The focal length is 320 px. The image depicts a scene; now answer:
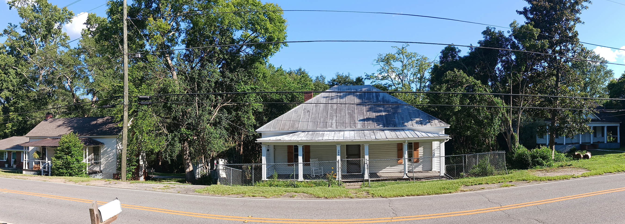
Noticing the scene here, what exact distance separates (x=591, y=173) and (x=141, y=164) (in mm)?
29770

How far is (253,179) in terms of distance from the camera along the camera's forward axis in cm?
1733

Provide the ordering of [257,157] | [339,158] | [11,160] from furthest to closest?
[11,160] > [257,157] > [339,158]

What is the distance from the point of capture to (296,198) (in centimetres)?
1209

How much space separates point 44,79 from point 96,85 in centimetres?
836

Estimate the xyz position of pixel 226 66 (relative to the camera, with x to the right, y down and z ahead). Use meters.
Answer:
(-6.83, -3.66, 25.65)

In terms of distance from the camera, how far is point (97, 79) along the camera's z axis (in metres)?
37.6

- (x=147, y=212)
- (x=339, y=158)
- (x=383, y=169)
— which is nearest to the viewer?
(x=147, y=212)

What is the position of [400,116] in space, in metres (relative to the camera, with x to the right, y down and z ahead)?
(6.27, 0.31, 22.12)

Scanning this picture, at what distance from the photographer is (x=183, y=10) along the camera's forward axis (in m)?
24.7

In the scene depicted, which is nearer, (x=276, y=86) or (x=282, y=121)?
(x=282, y=121)

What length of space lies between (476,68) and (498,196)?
23.8 m

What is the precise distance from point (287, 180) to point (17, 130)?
46.4 m

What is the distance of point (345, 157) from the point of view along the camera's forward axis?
2125 centimetres

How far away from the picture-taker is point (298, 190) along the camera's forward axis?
44.2ft

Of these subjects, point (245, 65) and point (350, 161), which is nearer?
point (350, 161)

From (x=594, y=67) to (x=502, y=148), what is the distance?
3678cm

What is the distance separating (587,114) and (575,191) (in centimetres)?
1739

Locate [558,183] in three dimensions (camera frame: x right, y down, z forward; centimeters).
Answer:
(1045, 304, 1304)

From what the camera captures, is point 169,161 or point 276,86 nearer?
point 169,161

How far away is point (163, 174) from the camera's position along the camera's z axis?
30.4 meters

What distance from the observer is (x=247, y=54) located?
25.6 m

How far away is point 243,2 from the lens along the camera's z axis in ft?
81.3
